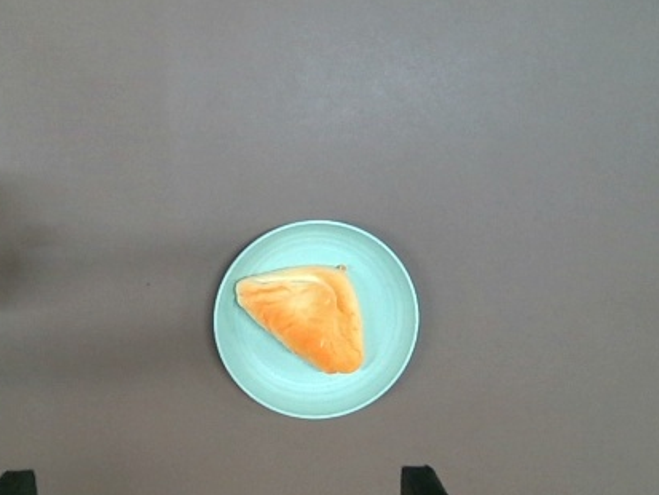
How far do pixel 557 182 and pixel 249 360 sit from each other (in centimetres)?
34.9

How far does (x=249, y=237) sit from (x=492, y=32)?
301 mm

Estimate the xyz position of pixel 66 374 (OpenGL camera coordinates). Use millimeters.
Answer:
(-268, -129, -599)

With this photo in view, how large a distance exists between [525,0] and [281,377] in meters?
0.430

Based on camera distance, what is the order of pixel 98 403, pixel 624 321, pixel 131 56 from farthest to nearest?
1. pixel 624 321
2. pixel 98 403
3. pixel 131 56

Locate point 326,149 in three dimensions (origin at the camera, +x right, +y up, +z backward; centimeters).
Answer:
(-0.4, 9.5, -59.7)

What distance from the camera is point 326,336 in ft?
1.897

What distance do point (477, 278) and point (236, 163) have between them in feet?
0.869

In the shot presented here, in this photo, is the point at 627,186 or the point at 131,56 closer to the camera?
the point at 131,56

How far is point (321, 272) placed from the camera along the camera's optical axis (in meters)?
0.591

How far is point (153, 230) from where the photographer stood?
589 mm

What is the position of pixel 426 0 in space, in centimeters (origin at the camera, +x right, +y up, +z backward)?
(9.0, 23.1, -58.9)

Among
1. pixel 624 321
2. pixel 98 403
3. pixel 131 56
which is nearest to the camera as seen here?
pixel 131 56

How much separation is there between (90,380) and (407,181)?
37.6 centimetres

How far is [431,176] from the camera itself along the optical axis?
2.010ft

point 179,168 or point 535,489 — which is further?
point 535,489

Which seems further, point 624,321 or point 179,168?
point 624,321

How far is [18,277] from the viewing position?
22.83 inches

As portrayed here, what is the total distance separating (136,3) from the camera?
0.558 meters

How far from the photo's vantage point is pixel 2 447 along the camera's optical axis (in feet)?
1.975

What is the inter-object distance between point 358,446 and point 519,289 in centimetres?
22.9

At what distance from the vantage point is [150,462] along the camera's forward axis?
2.039 ft

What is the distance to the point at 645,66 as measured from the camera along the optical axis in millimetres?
621
